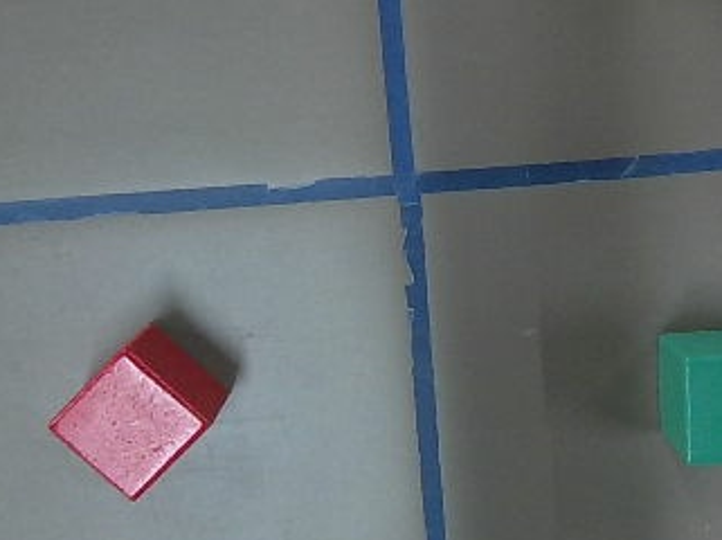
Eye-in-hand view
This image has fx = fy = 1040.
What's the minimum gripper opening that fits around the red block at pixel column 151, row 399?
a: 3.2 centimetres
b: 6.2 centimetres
b
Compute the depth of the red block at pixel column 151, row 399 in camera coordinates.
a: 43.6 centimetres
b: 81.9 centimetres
a
